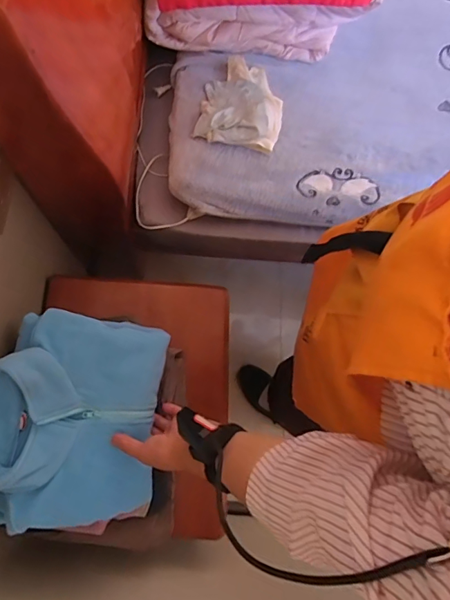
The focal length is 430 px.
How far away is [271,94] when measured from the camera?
3.039 feet

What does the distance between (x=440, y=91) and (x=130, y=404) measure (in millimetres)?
959

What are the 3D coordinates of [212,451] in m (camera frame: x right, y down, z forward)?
(-0.019, 0.155, 0.499)

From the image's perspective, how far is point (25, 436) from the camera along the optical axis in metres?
0.645

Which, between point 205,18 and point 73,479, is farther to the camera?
point 205,18

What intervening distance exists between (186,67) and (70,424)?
0.792 metres

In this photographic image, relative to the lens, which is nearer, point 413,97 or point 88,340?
point 88,340

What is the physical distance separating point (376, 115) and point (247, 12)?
1.207 feet

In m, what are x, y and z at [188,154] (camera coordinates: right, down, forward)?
(-0.079, -0.309, 0.856)

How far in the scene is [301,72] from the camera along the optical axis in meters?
0.965

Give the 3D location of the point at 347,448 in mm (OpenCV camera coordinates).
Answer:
(99, 118, 411)

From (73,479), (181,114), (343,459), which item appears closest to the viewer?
(343,459)

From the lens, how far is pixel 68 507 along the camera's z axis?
2.098 feet

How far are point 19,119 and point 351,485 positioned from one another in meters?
0.509

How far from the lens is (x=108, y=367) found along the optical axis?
0.663m

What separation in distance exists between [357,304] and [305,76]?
2.295ft

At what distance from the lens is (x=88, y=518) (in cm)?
64.5

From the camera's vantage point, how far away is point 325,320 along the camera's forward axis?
57.2 cm

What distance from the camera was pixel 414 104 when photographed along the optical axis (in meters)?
0.976

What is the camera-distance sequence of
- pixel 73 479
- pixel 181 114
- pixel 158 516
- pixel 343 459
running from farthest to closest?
pixel 181 114 > pixel 158 516 > pixel 73 479 > pixel 343 459

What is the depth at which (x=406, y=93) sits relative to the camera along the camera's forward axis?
3.213 ft

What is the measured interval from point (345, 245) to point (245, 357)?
0.881m
